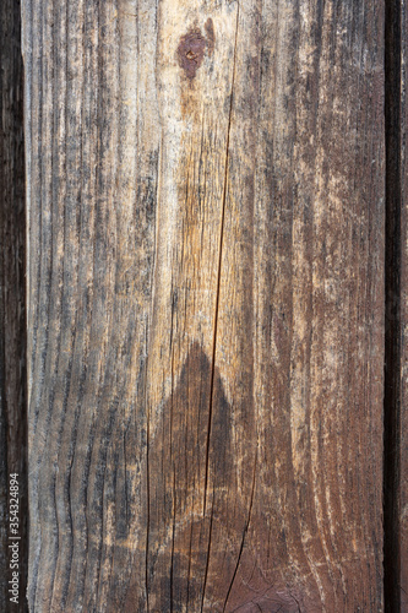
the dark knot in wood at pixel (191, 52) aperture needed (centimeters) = 1.1
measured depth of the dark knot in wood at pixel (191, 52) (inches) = 9.4
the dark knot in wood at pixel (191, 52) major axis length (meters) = 0.020
